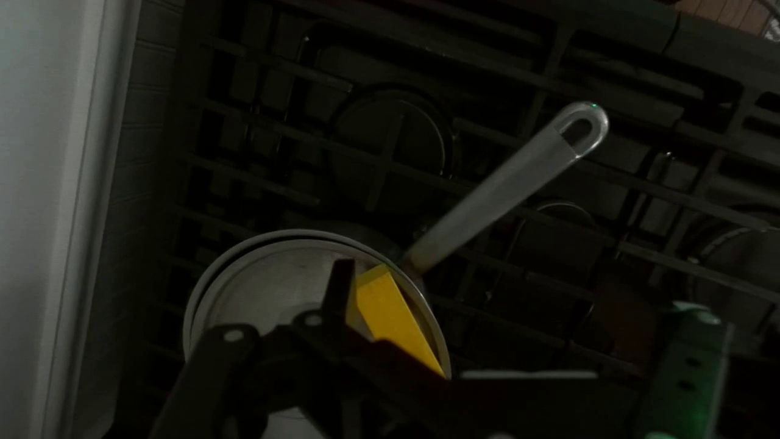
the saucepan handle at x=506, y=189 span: 14.8 cm
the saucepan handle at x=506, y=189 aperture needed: 2.5 cm
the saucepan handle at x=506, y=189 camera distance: 26.7 cm
